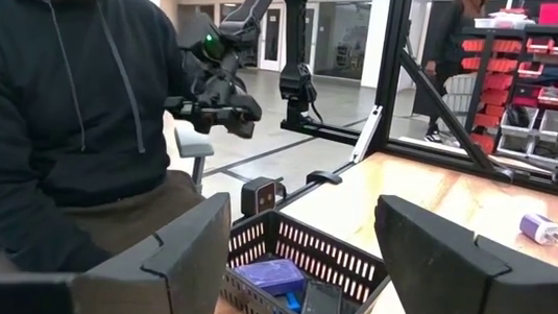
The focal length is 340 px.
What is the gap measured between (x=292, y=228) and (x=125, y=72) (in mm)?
328

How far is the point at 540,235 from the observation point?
1.495 ft

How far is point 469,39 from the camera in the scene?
2424mm

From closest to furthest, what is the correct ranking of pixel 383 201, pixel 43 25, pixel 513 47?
pixel 383 201 → pixel 43 25 → pixel 513 47

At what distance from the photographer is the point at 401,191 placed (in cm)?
59.8

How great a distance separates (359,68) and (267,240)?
4.447 m

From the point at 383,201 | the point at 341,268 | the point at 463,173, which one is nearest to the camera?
the point at 383,201

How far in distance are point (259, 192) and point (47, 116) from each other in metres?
0.289

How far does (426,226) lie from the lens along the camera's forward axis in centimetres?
8.0

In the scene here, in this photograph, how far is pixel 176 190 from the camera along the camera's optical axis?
0.572 metres

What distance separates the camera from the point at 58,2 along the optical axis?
0.422 m

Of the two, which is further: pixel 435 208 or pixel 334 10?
pixel 334 10

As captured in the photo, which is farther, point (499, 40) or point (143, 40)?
point (499, 40)

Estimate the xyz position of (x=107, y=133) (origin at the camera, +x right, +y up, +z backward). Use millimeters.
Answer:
(-244, 34, -472)

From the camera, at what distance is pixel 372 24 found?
437.2 cm

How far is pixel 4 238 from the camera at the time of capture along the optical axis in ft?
1.264

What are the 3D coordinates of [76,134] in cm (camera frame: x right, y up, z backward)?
(-27.6, 3.1, -45.0)

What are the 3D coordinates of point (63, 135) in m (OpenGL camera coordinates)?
(-0.286, 0.029, -0.436)

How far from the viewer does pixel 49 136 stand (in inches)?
16.89

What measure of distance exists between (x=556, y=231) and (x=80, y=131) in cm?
64.9

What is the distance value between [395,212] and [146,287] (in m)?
0.066

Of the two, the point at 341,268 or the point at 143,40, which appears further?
the point at 143,40

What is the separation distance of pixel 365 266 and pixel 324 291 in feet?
0.149
